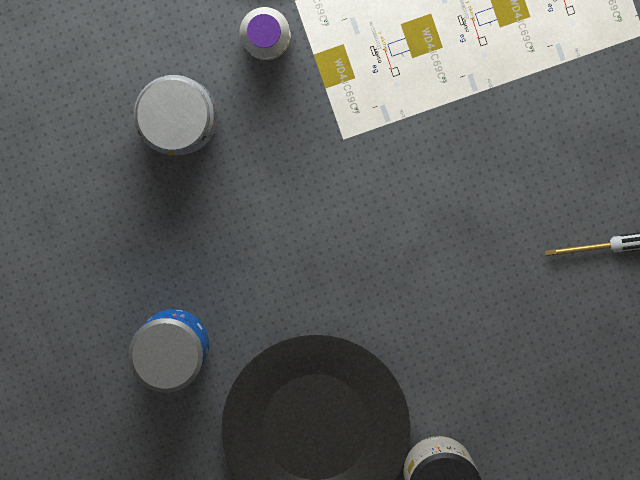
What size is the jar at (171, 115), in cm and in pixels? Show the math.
Real size ~ 7.5 cm
Endpoints: (134, 115), (217, 115)
Size in pixels = 217 - 134 = 83 px
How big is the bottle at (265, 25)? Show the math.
Real size ~ 4.7 cm
Endpoints: (265, 7), (265, 59)
Size in pixels = 59 - 7 = 52 px
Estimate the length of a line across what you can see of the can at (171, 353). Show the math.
Real size ~ 6.4 cm
Endpoints: (143, 325), (195, 376)
Size in pixels = sqrt((195 - 143)**2 + (376 - 325)**2) = 73 px
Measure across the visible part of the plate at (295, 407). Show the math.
Real size ~ 17.0 cm
Endpoints: (224, 407), (407, 407)
Size in pixels = 407 - 224 = 183 px
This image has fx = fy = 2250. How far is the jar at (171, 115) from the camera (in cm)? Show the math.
Distance = focal length * real size / size in pixels = 2250 * 7.5 / 83 = 203.3 cm
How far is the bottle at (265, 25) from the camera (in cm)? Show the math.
Distance = focal length * real size / size in pixels = 2250 * 4.7 / 52 = 203.4 cm
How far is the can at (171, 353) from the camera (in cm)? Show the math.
Distance = focal length * real size / size in pixels = 2250 * 6.4 / 73 = 197.3 cm
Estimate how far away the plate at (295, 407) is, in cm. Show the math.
Distance = focal length * real size / size in pixels = 2250 * 17.0 / 183 = 209.0 cm
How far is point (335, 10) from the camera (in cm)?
209.5
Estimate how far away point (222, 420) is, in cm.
209.4
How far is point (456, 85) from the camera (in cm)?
209.8
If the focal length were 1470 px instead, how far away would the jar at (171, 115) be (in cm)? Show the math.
Distance = focal length * real size / size in pixels = 1470 * 7.5 / 83 = 132.8 cm
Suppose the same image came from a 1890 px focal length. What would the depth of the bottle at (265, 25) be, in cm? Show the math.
Distance = focal length * real size / size in pixels = 1890 * 4.7 / 52 = 170.8 cm
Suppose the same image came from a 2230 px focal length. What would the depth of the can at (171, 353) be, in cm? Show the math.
Distance = focal length * real size / size in pixels = 2230 * 6.4 / 73 = 195.5 cm
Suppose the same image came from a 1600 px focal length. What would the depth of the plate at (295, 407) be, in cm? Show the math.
Distance = focal length * real size / size in pixels = 1600 * 17.0 / 183 = 148.6 cm
